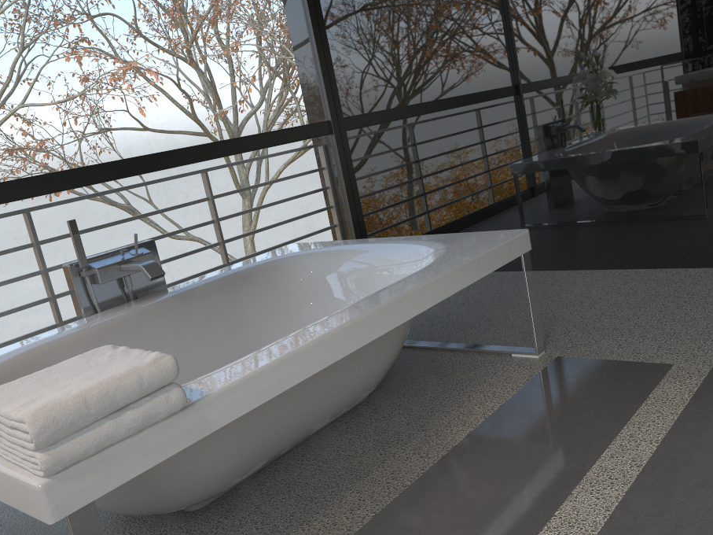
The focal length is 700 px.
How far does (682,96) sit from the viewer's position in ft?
10.7

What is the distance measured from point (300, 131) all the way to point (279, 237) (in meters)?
1.77

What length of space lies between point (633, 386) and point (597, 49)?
1.90 m

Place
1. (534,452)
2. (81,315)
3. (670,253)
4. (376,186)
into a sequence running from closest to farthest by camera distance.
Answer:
(534,452)
(81,315)
(670,253)
(376,186)

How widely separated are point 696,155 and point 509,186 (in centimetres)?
101

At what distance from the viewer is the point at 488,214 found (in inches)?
162

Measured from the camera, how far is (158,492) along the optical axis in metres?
1.88

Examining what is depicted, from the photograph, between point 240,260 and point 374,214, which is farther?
point 240,260

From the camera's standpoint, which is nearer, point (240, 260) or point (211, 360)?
point (211, 360)

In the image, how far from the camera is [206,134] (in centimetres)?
1706

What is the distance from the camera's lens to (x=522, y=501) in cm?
179

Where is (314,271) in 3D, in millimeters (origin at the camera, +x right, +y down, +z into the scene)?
(-187, 20, 3137)

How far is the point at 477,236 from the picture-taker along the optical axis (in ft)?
8.93

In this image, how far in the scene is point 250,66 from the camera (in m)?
6.01

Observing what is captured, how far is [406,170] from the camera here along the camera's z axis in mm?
4419

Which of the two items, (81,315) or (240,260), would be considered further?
(240,260)

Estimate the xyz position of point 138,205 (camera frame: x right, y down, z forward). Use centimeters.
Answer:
(-157, -44, 503)

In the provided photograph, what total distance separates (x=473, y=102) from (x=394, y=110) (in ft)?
1.87

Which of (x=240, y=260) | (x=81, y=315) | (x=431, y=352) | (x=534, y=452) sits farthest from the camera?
(x=240, y=260)

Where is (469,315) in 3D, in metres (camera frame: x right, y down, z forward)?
(0.56, 0.24, 3.46)

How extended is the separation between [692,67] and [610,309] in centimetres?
119

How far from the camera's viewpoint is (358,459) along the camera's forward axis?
2.20m

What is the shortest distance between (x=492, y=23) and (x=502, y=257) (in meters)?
1.81
